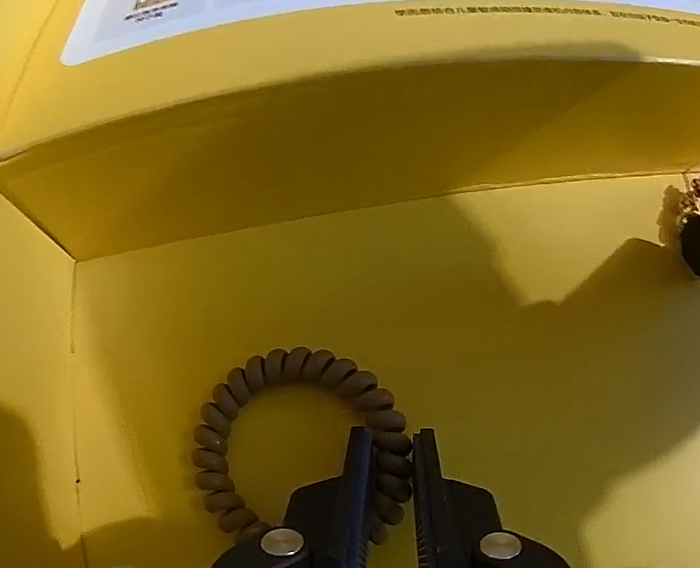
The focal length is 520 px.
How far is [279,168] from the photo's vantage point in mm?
137

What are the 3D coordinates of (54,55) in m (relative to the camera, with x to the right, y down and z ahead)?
(-0.087, -0.067, 0.125)

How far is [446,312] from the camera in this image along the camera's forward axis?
14.3 centimetres

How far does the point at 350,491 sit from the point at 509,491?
59mm

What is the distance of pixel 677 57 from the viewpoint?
0.115m

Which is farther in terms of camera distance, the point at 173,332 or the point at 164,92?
the point at 173,332

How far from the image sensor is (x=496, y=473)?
0.410 feet

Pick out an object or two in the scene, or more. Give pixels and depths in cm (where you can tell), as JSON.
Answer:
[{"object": "open yellow box", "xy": [594, 372], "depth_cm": 13.3}, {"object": "brown spiral hair tie", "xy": [288, 406]}]

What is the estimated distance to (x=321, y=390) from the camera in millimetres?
136

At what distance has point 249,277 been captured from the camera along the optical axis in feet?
0.493

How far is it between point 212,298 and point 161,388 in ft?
0.097

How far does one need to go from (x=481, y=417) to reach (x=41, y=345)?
122 mm

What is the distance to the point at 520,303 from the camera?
143mm

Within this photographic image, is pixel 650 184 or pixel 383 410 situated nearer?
pixel 383 410

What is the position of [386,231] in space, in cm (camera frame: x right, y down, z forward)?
(1.1, -1.5, 15.4)

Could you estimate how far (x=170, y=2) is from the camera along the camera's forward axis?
0.132m
